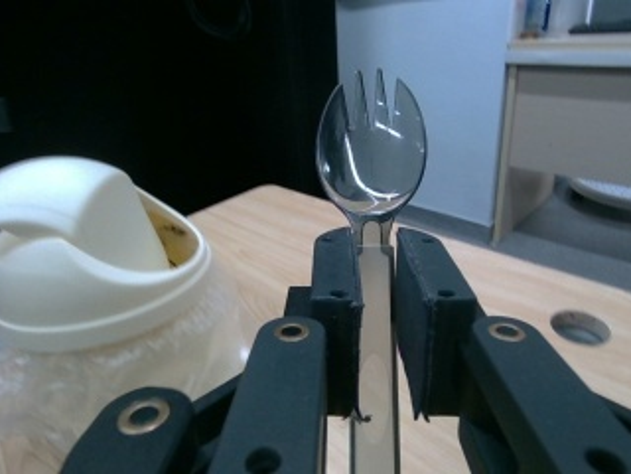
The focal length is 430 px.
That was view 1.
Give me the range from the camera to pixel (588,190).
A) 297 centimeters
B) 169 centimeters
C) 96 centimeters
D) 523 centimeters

B

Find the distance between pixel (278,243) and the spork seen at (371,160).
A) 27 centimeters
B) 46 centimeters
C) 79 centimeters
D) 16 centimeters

B

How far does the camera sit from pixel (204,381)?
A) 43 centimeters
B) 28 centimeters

B

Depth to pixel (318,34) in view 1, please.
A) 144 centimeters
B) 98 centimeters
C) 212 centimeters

A

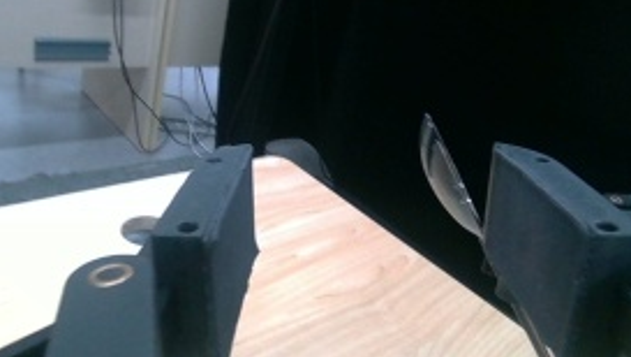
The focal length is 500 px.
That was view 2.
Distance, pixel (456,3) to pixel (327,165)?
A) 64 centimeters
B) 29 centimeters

A

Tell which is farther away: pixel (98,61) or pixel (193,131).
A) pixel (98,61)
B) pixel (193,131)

B

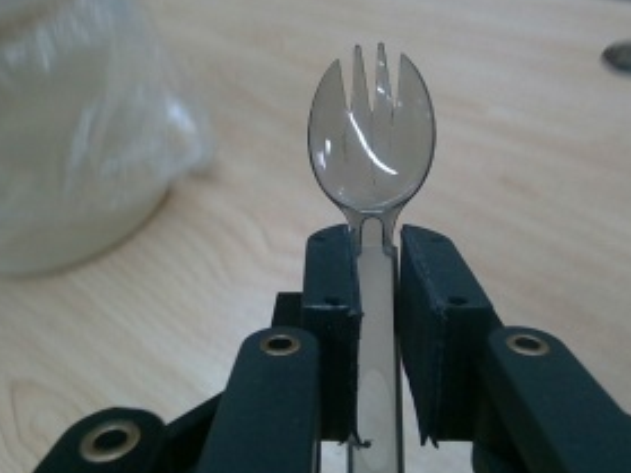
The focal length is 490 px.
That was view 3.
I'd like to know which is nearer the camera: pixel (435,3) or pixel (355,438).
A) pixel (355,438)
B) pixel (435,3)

A

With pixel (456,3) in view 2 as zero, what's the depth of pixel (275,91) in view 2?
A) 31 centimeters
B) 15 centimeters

A

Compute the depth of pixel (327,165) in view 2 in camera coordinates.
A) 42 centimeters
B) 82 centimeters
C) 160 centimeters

C

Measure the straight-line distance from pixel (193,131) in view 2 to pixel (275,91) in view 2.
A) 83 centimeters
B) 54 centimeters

B

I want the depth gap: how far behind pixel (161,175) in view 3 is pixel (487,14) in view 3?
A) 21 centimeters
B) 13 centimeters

B

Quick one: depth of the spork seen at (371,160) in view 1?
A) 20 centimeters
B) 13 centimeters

B

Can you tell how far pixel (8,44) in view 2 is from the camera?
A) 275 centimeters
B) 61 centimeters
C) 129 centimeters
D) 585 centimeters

C

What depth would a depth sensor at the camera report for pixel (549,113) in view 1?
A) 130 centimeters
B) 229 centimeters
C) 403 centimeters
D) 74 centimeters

A

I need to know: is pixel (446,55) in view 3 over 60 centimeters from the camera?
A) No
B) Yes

A

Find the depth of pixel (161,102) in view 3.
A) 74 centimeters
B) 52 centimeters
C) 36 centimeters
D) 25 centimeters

D

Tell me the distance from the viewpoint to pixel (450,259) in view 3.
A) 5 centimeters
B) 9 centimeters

B

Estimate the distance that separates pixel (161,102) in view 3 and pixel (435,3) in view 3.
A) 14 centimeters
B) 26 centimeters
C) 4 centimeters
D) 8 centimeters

B

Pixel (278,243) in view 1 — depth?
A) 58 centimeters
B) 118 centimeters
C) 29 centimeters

A

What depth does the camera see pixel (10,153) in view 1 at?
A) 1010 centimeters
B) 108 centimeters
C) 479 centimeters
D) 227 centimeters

B

